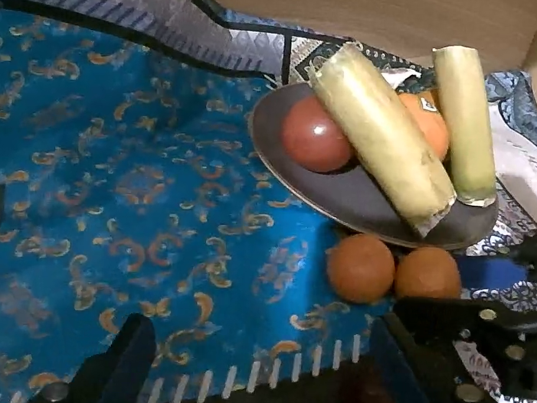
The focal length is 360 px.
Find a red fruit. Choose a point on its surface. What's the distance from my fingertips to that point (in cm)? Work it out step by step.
Where the fingertips would meet: pixel (261, 318), depth ≈ 13.1 cm
Red fruit: pixel (314, 136), depth ≈ 20.8 cm
Forward = object depth - fingertip depth = 20.8 - 13.1 = 7.7 cm
Right of the fingertips ≈ 3.1 cm
Down from the fingertips ≈ -8.6 cm
Distance = sqrt(forward^2 + right^2 + down^2) = sqrt(7.7^2 + 3.1^2 + (-8.6)^2) = 12.0 cm
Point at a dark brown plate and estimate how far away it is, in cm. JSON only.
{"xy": [346, 198], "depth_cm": 22.2}
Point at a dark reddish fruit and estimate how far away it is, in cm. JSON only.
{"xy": [367, 396], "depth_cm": 13.9}
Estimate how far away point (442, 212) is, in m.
0.183
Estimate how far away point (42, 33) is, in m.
0.145
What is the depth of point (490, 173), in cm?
22.1
